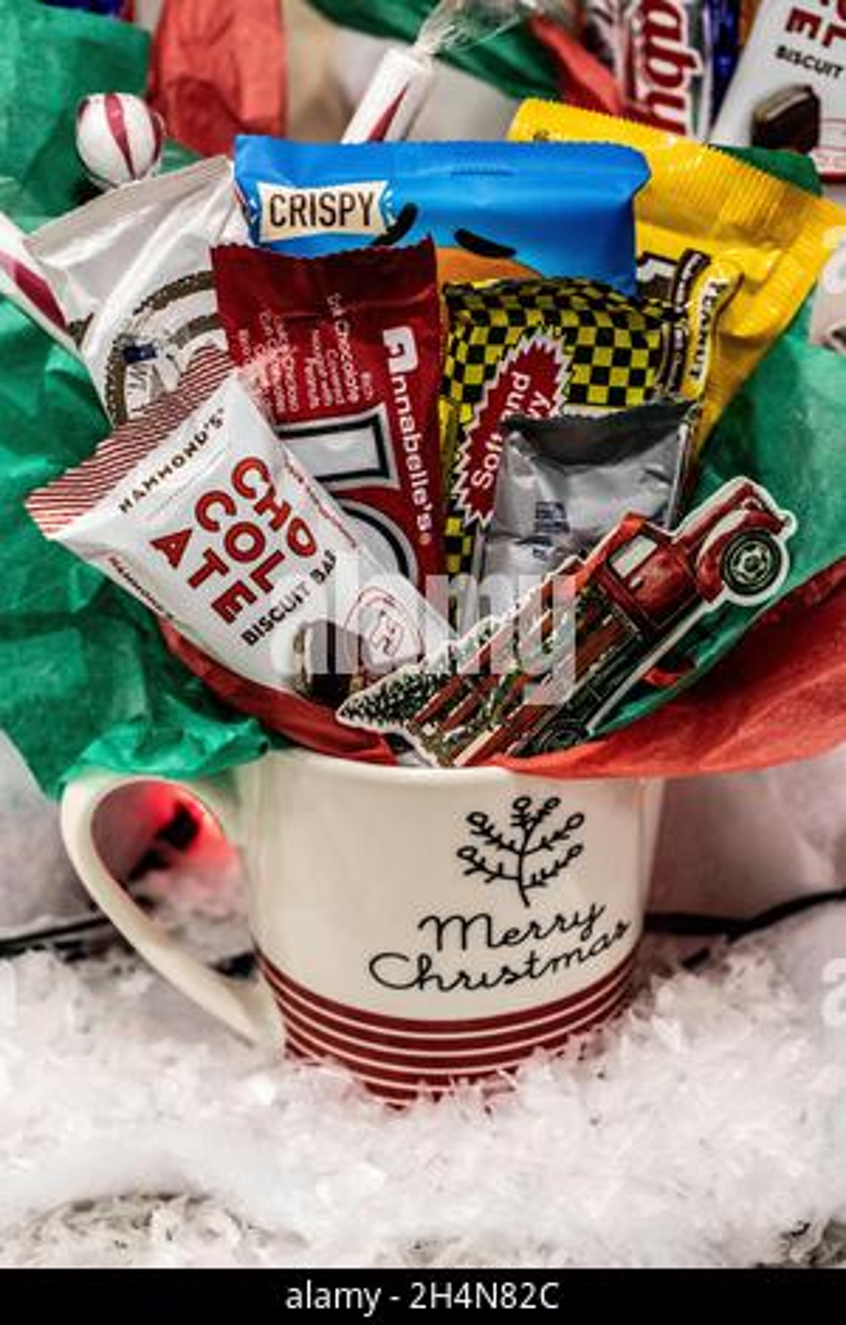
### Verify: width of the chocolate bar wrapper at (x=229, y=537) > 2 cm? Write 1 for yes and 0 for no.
1

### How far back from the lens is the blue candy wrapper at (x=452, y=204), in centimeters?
58.3 cm

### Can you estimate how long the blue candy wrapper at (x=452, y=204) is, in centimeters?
9.6 cm

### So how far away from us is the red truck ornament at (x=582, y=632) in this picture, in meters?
0.560 m

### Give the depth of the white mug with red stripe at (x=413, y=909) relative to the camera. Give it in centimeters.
58.0 cm

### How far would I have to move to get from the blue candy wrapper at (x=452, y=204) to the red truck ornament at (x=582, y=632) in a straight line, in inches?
4.4 in

